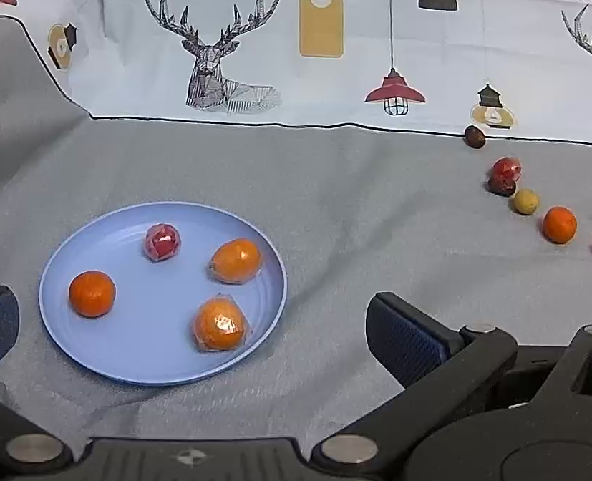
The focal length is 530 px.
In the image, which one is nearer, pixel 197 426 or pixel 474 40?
pixel 197 426

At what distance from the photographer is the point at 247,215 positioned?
535mm

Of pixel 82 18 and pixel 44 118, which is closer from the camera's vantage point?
pixel 44 118

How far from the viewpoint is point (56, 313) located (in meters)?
0.404

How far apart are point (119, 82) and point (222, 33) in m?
0.162

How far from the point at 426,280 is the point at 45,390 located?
1.083 feet

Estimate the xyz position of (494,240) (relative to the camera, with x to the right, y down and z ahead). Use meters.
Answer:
(0.203, 0.005, 0.520)

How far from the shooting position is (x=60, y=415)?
1.120 ft

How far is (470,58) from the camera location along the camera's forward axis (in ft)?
2.317

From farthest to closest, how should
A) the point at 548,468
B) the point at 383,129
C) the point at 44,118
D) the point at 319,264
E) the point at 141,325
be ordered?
the point at 383,129, the point at 44,118, the point at 319,264, the point at 141,325, the point at 548,468

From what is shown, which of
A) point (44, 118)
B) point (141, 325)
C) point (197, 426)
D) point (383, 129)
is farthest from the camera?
point (383, 129)

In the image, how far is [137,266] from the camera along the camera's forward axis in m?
0.463

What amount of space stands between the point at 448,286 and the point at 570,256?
0.153 meters

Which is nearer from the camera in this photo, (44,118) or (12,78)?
(12,78)

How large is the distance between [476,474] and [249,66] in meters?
0.712

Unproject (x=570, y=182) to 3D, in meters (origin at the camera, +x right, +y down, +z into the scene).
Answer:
(0.341, -0.059, 0.595)

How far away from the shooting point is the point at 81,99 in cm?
64.9

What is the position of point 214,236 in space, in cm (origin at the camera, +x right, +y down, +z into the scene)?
(-7.5, -0.3, 49.3)

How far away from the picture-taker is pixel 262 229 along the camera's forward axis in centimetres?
52.2

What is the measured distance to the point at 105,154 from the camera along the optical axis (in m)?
0.594

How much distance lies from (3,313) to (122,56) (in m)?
0.689

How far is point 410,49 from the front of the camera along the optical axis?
708 millimetres

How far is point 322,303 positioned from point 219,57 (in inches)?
16.74
